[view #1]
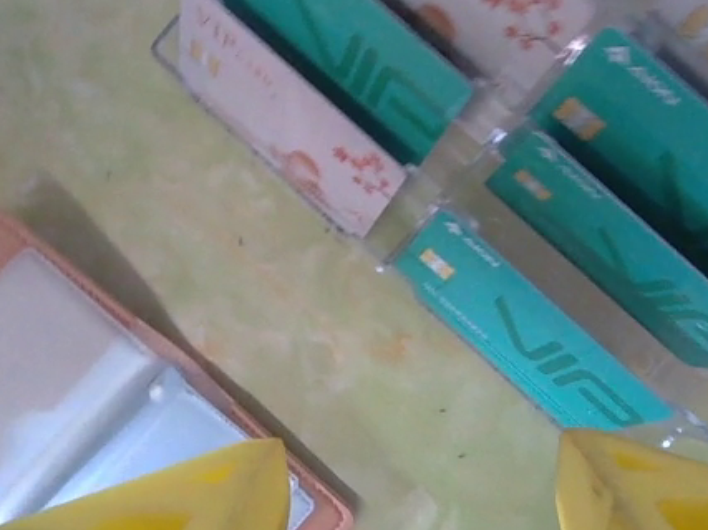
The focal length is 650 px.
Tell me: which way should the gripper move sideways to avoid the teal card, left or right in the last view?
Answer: Left
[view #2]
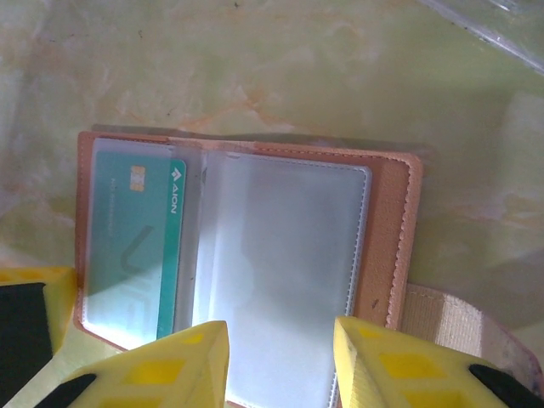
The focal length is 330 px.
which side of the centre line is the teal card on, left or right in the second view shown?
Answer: Left
